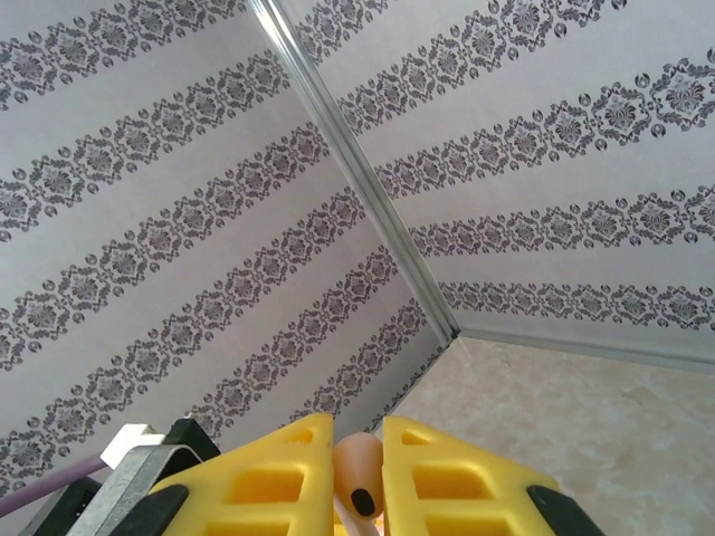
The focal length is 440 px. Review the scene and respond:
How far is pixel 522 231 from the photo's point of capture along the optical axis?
669mm

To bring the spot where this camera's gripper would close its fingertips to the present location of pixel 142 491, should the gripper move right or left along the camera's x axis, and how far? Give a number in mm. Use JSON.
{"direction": "left", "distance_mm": 67}

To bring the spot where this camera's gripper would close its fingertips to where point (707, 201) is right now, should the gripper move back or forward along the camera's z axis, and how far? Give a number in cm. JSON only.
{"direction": "forward", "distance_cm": 37.0}

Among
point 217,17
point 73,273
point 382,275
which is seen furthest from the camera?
point 382,275

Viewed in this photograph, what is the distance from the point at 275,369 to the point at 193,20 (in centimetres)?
57.7

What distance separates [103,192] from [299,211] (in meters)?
0.306

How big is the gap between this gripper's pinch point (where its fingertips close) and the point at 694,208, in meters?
0.542

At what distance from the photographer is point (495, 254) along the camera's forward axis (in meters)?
0.738

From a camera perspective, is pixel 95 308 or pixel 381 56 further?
pixel 381 56

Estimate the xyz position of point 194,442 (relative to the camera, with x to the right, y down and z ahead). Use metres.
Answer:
(-0.063, 0.066, 0.169)

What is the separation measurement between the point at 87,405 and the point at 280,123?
0.529 m

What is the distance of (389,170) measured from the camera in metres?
0.797

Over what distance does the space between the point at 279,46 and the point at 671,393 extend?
0.782m

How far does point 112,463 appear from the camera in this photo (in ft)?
0.559

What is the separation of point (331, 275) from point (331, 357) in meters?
0.153

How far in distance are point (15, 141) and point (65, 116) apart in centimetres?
6.8

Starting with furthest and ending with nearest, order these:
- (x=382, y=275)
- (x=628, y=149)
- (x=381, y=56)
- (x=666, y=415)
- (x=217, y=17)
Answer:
(x=382, y=275)
(x=217, y=17)
(x=381, y=56)
(x=666, y=415)
(x=628, y=149)

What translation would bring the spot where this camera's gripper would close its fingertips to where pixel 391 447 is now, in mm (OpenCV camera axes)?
(5, -5, -18)

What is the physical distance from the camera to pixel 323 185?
80.6 cm

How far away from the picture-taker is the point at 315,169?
2.615 feet

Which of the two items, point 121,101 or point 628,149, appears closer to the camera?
point 628,149

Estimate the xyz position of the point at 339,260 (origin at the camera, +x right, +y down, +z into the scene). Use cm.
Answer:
(-3.5, -2.2, 82.4)

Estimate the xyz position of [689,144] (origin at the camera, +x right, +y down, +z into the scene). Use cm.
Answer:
(33.9, -13.1, 44.3)

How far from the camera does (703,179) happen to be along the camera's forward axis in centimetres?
45.4

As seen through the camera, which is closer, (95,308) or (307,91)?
(95,308)

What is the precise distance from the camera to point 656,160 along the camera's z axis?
474mm

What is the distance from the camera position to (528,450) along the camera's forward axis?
585mm
